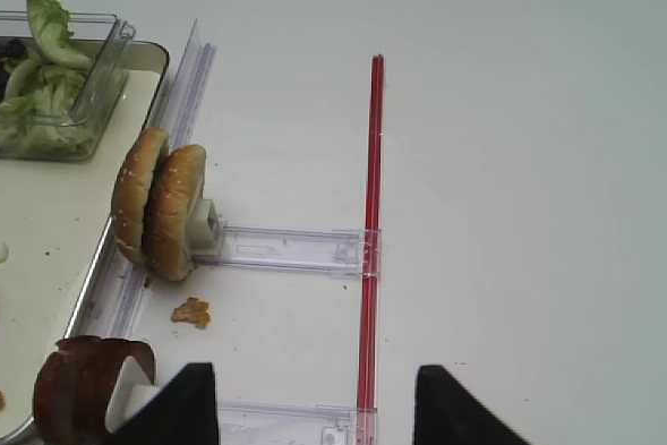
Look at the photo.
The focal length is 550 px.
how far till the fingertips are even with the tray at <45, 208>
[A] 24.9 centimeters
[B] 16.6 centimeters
[A] 24.9 centimeters
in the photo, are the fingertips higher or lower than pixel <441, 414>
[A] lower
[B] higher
[B] higher
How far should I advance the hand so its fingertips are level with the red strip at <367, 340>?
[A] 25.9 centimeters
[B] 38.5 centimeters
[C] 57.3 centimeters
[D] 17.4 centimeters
[D] 17.4 centimeters
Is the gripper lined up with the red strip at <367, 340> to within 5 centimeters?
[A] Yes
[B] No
[B] No
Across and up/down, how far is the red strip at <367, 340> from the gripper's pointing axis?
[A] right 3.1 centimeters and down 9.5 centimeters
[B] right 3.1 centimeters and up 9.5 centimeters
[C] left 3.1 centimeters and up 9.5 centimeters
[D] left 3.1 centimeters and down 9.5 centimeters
[A] right 3.1 centimeters and down 9.5 centimeters
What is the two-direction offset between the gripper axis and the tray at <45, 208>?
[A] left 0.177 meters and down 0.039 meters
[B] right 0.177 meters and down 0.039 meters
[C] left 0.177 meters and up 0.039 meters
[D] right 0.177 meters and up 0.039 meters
[A] left 0.177 meters and down 0.039 meters
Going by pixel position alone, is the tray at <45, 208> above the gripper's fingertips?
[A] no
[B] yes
[B] yes
